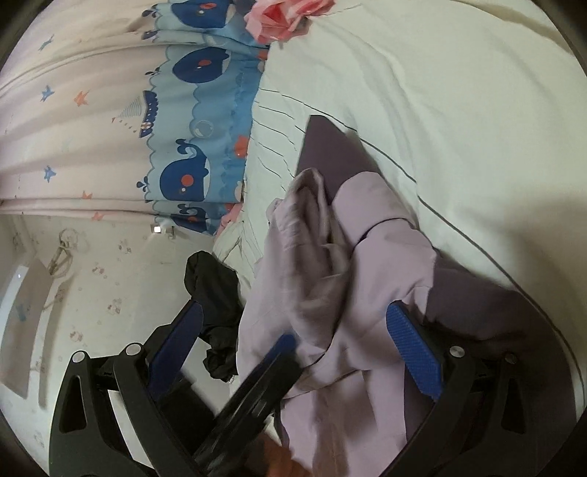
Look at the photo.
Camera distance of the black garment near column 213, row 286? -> Approximately 87.1 centimetres
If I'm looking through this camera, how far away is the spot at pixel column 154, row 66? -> Approximately 58.4 centimetres
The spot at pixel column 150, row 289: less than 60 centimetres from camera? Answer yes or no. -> No
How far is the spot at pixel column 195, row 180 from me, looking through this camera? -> Approximately 92.0 centimetres
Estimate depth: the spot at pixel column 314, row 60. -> Approximately 32.4 centimetres
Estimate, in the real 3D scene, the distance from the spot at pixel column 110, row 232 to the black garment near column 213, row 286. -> Approximately 96.3 centimetres
